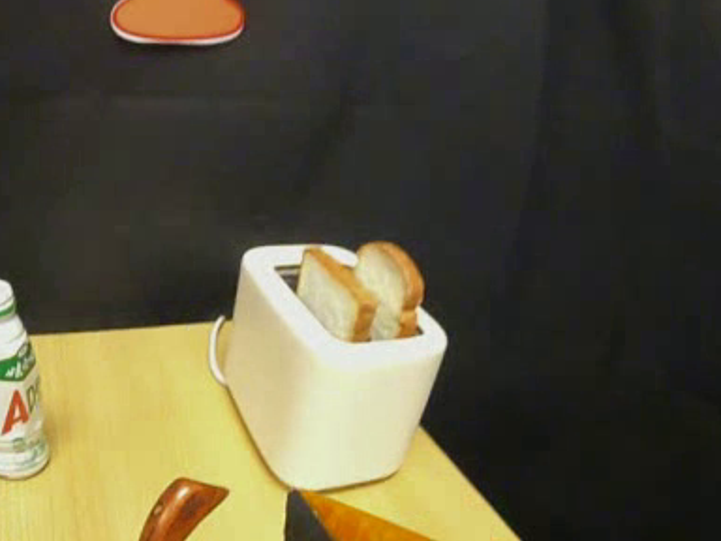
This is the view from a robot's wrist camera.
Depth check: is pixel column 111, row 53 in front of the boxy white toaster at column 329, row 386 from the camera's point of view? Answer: no
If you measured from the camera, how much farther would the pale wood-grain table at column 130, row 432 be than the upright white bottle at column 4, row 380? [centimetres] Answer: 13.3 centimetres
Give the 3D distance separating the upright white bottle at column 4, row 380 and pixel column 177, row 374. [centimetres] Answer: 25.2 centimetres
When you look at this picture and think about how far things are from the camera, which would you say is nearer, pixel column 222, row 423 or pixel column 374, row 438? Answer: pixel column 374, row 438
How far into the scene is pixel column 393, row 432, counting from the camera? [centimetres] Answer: 47.5 centimetres
